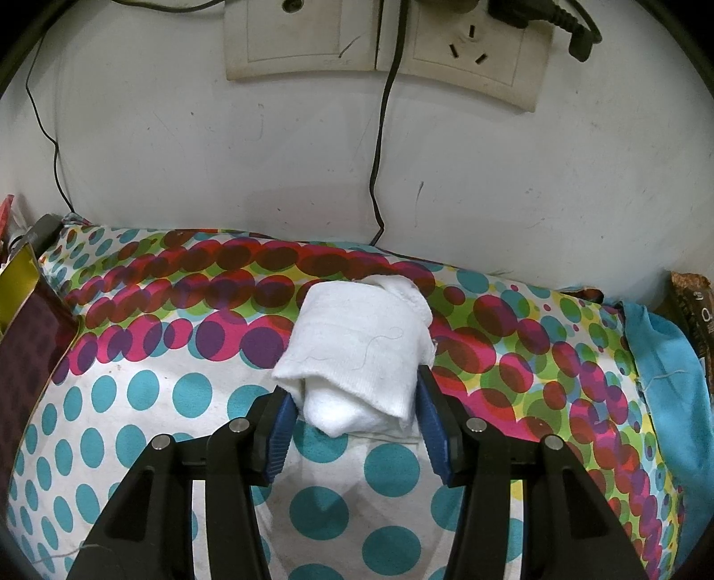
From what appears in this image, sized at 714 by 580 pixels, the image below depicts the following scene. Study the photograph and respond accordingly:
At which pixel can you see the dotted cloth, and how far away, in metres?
(178, 393), 0.113 metres

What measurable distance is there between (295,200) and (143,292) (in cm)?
12.7

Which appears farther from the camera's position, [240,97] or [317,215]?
[317,215]

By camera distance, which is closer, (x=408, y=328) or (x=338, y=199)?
(x=408, y=328)

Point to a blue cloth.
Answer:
(660, 357)

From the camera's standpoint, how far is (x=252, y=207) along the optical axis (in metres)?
0.18

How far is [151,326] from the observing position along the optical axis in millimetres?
136

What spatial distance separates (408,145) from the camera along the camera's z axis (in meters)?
0.13

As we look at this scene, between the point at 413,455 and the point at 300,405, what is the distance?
0.06 m

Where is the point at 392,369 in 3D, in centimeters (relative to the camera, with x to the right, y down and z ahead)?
(1.2, 2.2, 9.1)

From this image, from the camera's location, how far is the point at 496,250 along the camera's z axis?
17.1 cm

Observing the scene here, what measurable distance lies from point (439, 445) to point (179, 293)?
0.558 feet

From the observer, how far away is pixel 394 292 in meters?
0.11

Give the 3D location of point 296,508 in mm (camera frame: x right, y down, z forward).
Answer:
(-25, 84, 87)

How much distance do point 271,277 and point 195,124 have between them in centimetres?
12.1

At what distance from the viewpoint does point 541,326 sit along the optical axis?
153 mm

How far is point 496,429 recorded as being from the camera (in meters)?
0.07

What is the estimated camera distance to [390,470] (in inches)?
3.96

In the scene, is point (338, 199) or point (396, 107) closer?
point (396, 107)
